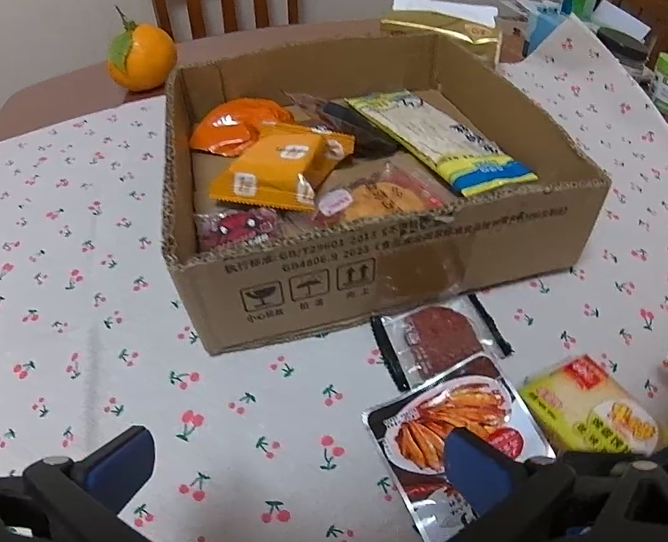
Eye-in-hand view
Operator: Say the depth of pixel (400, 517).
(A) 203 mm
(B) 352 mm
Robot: A
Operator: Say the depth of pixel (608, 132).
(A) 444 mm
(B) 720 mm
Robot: A
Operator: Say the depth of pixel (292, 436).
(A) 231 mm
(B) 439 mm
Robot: A
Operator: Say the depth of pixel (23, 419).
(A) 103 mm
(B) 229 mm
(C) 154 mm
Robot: B
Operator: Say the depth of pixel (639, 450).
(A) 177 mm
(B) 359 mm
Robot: A
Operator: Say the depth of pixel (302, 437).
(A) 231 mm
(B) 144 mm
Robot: A
